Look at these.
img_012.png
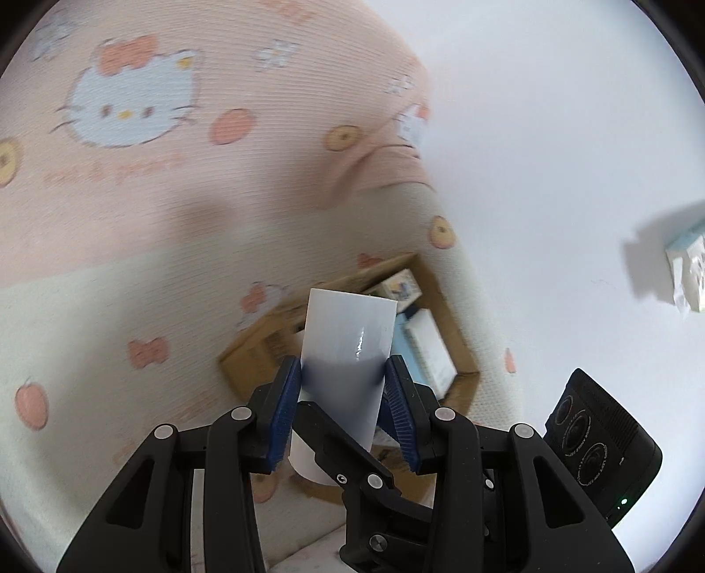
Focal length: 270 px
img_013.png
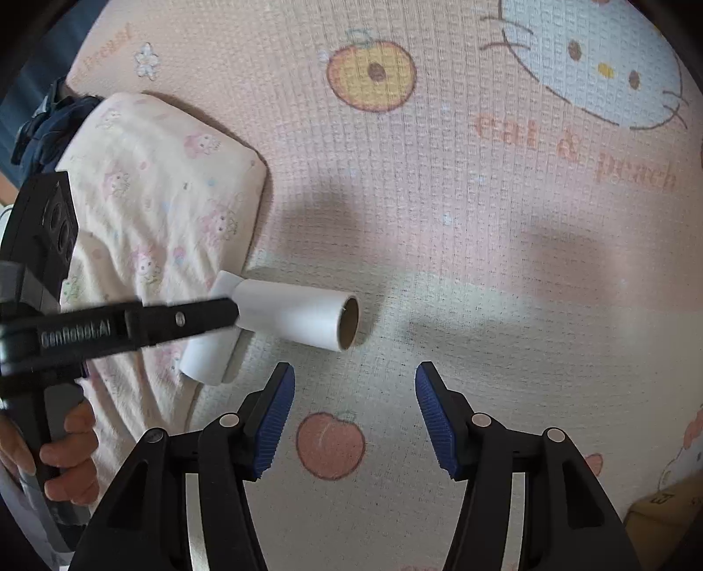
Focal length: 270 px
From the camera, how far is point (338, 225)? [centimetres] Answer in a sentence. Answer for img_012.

That's 49.6cm.

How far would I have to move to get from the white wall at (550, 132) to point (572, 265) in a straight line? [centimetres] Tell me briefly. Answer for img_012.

Looks like 26.4cm.

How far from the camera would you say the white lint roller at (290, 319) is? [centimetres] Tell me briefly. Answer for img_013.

Close to 18.9cm.

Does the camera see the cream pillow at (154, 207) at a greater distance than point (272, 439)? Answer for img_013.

yes

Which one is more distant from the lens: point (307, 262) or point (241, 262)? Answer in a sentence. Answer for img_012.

Point (307, 262), it's more distant.

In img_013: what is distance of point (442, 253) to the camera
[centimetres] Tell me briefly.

Roughly 21.2cm from the viewpoint.

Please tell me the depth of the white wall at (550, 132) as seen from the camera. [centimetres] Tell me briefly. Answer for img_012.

Around 33.7cm.

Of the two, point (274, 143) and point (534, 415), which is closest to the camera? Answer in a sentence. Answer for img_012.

The closer one is point (274, 143).

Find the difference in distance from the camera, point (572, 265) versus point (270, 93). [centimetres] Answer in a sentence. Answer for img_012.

Point (572, 265) is farther by 10.4cm.

